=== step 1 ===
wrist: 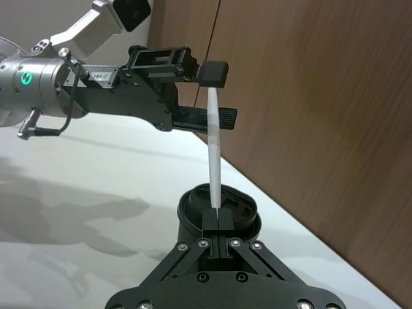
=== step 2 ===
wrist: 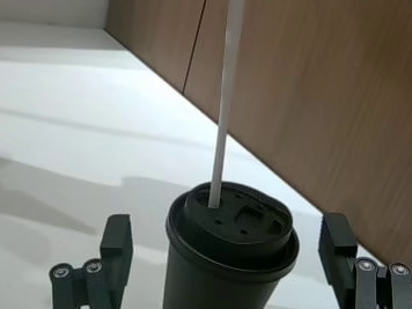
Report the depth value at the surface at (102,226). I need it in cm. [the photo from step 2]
42.5 centimeters
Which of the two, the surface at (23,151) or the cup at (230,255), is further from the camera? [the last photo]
The surface at (23,151)
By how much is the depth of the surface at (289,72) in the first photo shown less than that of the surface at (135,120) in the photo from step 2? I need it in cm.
13.2 centimeters
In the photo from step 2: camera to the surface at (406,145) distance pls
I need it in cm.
45.2 centimeters
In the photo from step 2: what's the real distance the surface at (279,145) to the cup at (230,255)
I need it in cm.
34.5 centimeters
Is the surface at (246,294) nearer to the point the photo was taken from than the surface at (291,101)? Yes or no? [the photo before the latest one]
Yes
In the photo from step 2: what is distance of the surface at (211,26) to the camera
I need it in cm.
69.9 centimeters
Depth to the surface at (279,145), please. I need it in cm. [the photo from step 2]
60.2 centimeters
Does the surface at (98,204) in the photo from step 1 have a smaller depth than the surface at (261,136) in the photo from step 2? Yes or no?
Yes
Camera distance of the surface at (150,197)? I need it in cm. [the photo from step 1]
45.7 centimeters
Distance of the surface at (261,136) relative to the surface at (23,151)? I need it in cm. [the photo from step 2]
30.8 centimeters
